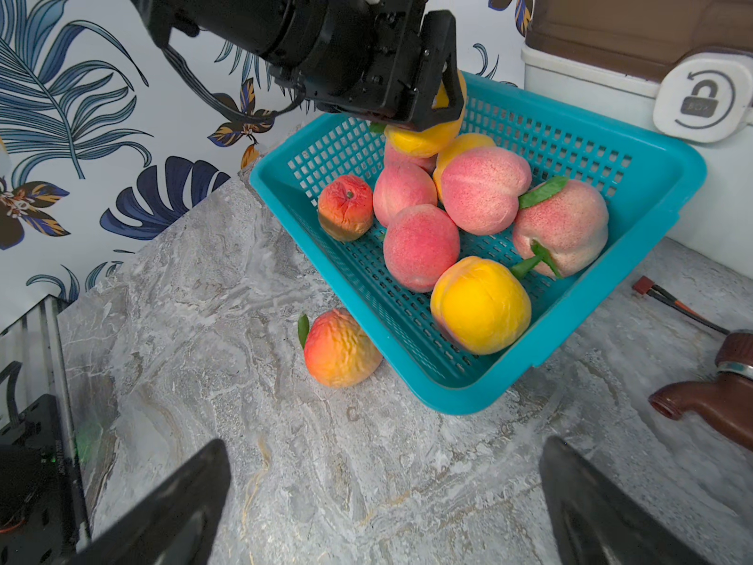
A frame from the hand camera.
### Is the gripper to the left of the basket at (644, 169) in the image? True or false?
True

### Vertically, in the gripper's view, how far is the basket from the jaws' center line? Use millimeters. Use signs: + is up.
+47

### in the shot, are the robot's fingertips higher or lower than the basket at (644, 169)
Lower

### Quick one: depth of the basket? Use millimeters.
251

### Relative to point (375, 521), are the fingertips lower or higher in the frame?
Higher

